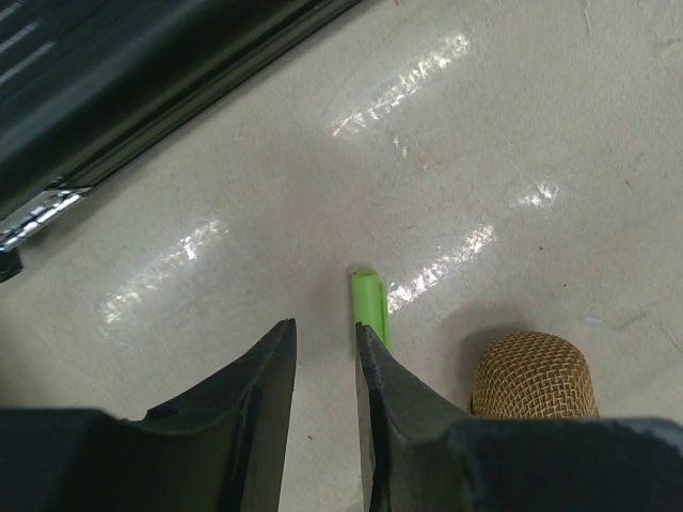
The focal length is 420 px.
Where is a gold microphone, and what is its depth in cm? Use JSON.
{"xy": [531, 373], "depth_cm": 14.7}
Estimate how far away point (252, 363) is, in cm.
9.5
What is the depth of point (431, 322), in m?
0.182
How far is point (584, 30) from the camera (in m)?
0.158
